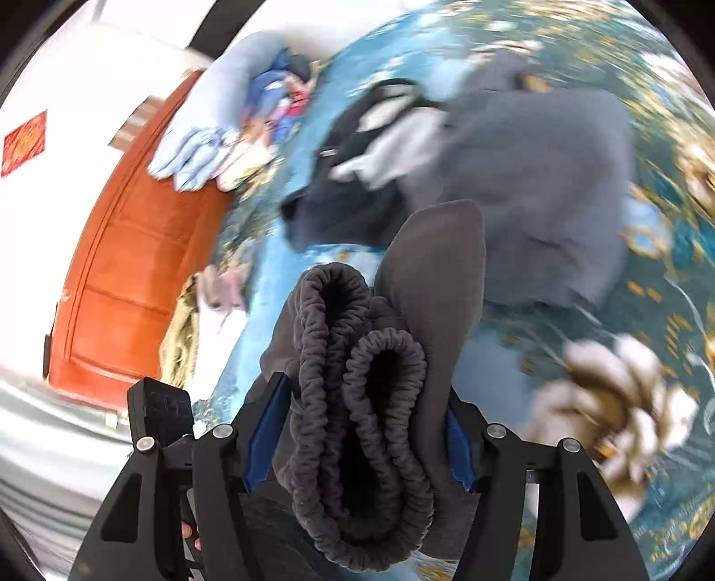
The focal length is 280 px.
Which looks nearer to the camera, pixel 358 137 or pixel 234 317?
pixel 358 137

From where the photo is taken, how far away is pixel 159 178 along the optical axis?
74.4cm

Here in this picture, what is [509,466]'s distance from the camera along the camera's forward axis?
5.6 centimetres

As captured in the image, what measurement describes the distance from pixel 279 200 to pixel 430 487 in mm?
703

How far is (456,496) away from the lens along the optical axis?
8.2 centimetres

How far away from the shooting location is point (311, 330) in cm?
9.9

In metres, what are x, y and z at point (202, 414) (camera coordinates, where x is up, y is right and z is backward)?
(-0.284, -0.417, -0.625)

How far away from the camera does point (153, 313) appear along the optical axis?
84.4 centimetres

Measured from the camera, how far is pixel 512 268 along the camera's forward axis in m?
0.193

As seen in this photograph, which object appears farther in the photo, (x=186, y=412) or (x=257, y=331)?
(x=257, y=331)

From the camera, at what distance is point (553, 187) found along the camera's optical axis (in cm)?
14.7

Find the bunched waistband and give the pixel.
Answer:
[362,402]

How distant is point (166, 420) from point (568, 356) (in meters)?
0.332

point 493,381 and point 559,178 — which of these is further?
point 493,381

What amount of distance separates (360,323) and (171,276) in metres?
1.051

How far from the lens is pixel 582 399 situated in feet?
0.478

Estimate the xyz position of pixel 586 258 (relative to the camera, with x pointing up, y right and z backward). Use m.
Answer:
(0.036, 0.164, -0.144)

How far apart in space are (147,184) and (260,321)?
81.5 centimetres
